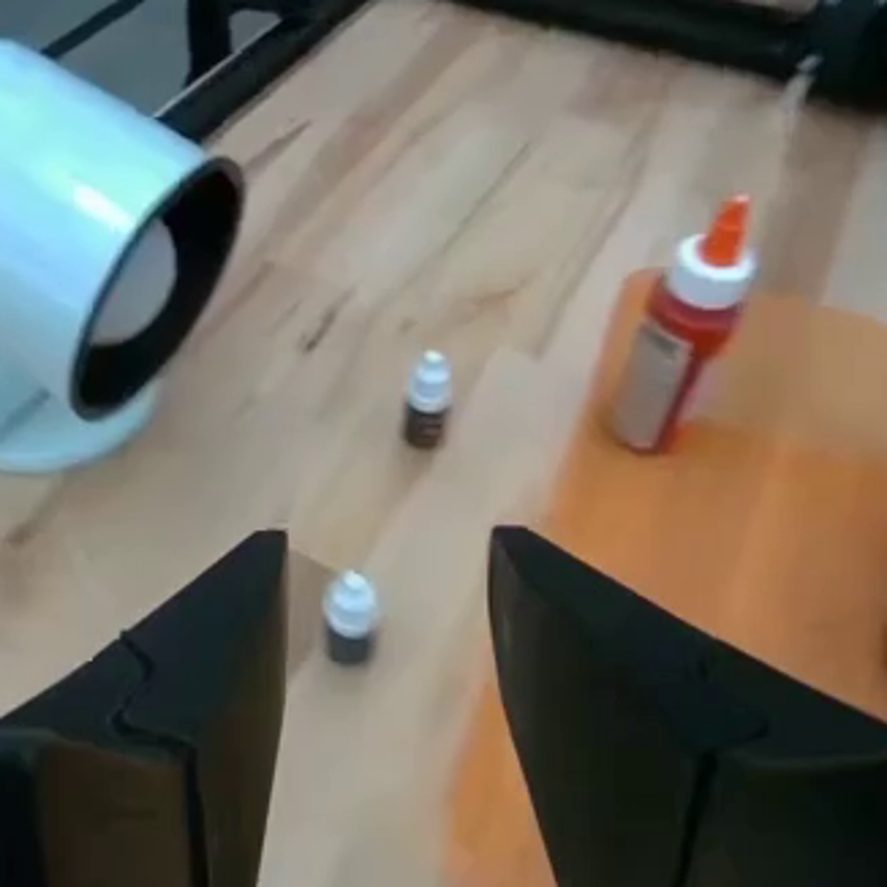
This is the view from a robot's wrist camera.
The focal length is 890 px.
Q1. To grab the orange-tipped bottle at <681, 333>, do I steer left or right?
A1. Right

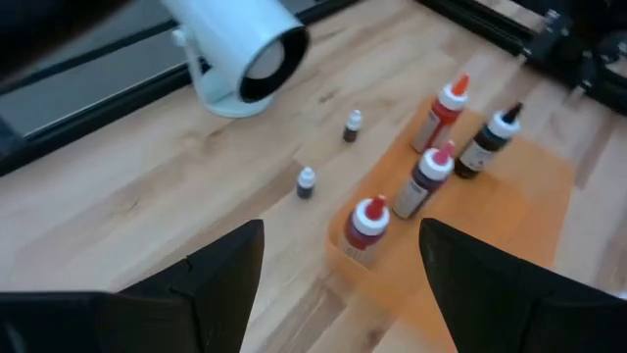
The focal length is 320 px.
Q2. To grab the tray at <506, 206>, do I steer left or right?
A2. Right

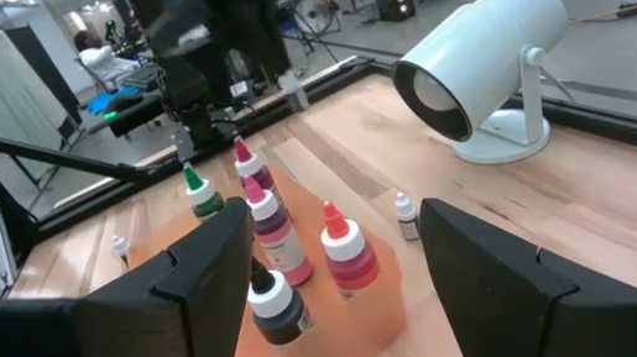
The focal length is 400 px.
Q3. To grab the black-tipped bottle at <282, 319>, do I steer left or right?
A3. Left

